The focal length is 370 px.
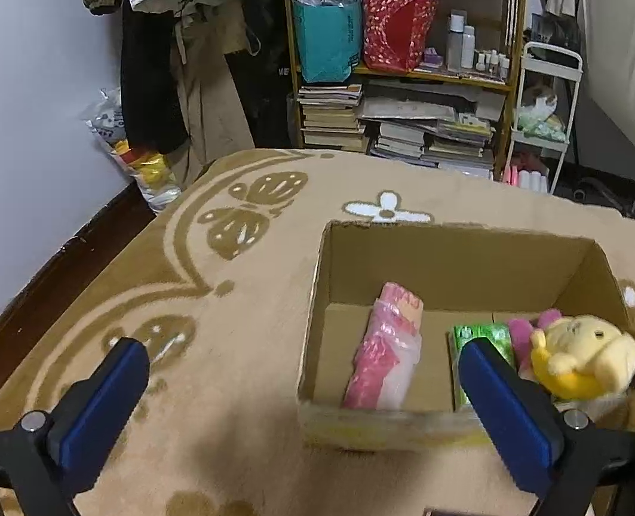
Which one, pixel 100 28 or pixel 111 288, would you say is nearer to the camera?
pixel 111 288

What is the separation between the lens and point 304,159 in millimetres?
589

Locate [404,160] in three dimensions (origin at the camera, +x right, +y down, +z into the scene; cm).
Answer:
(29.0, -31.9, 116.5)

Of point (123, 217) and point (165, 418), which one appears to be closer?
point (165, 418)

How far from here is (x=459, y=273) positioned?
30.5 centimetres

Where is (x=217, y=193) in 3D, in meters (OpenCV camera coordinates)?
(-0.150, -0.096, 0.537)

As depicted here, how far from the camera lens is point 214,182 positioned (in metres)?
0.56

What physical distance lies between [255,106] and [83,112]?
1.867ft

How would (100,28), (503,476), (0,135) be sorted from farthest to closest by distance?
(100,28), (0,135), (503,476)

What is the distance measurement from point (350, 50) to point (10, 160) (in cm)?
104.2

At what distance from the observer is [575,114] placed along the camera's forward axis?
1059mm

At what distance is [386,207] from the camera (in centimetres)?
47.5

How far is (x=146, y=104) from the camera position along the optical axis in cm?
91.7

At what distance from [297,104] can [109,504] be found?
3.708ft

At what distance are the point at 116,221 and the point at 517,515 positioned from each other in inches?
54.17

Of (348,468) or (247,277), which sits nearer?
(348,468)

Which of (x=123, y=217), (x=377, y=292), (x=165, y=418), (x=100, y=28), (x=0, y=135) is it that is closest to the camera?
(x=165, y=418)

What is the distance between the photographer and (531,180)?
42.51 inches

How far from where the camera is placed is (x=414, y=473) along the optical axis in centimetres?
24.8

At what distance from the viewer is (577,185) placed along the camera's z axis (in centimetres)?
117.0

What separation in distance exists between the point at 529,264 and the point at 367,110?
942 millimetres

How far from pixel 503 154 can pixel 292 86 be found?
710mm

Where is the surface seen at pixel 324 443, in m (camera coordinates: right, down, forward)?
(0.006, 0.139, 0.253)
